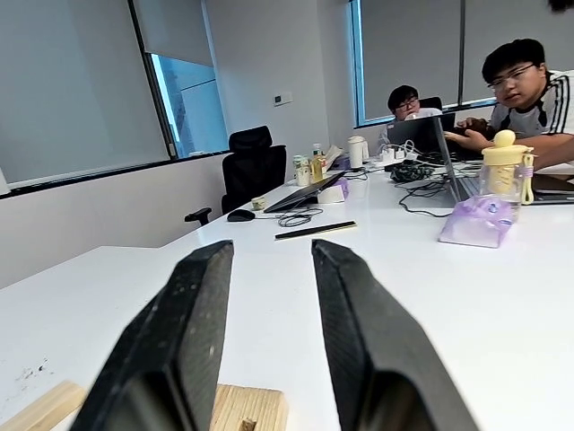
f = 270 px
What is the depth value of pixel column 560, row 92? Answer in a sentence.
The distance from the camera to pixel column 560, row 92 comes out to 99.2 centimetres.
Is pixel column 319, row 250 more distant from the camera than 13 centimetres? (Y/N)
N
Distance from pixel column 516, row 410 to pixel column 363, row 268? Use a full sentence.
Between pixel column 363, row 268 and pixel column 516, row 410, the distance is 27.9 centimetres.
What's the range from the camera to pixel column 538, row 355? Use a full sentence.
Seen from the camera, pixel column 538, row 355 lies at a depth of 27.6 centimetres.
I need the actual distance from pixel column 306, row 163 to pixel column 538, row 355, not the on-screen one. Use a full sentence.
Taking depth into account, pixel column 306, row 163 and pixel column 538, row 355 are 107.9 centimetres apart.
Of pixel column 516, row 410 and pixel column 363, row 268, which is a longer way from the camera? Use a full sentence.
For pixel column 516, row 410 versus pixel column 363, row 268, the deeper object is pixel column 516, row 410.
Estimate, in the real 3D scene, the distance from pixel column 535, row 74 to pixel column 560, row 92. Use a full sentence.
A straight line from pixel column 535, row 74 to pixel column 560, row 92 would be 11.2 centimetres long.
